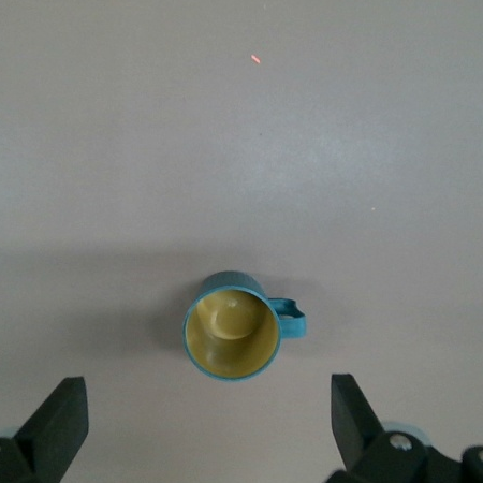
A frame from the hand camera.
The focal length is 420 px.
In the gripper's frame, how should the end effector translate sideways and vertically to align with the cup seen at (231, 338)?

0.3 inches right and 2.9 inches down

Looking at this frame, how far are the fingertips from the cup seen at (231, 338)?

approx. 9.9 inches

